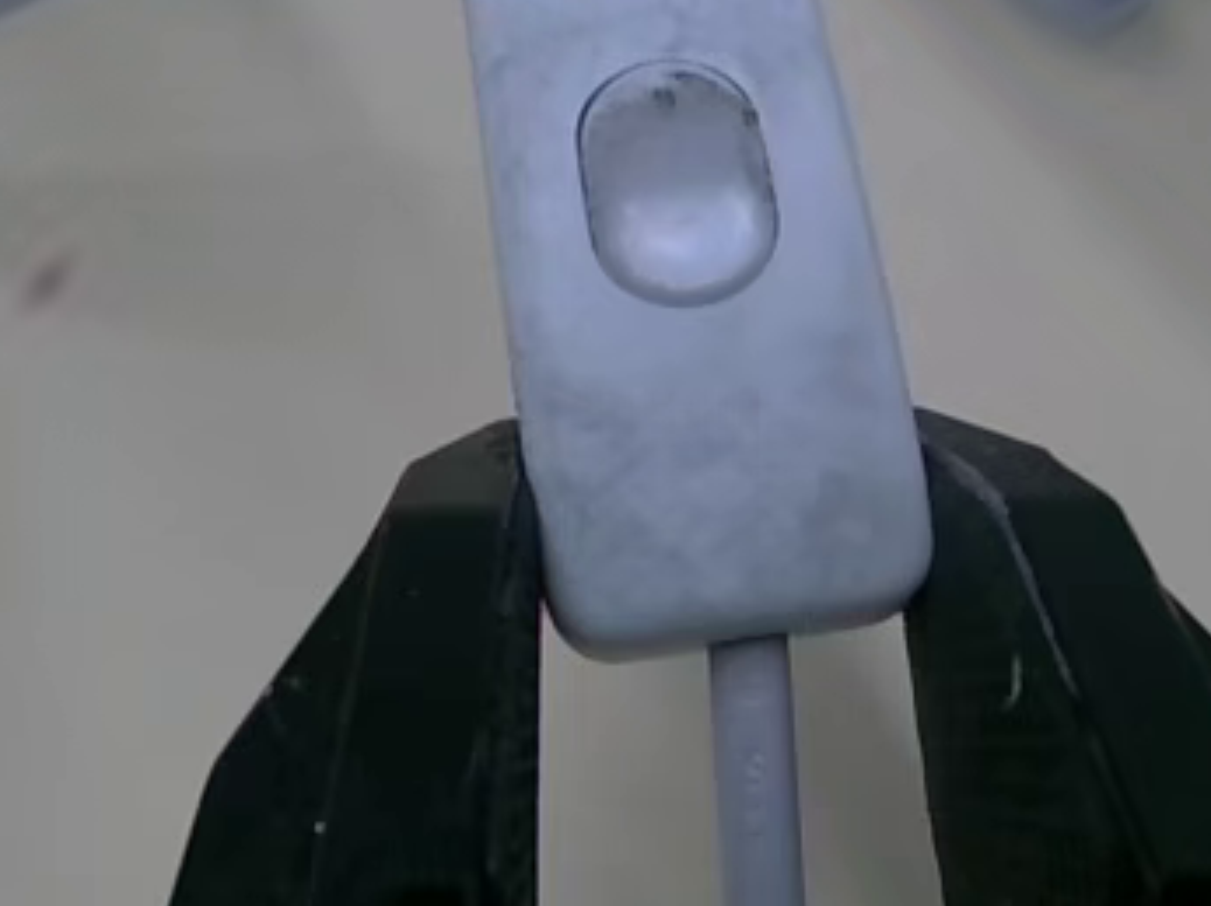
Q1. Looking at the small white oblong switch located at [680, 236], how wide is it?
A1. roughly 1.2 cm

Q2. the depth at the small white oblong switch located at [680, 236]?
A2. Its depth is about 8.8 cm.

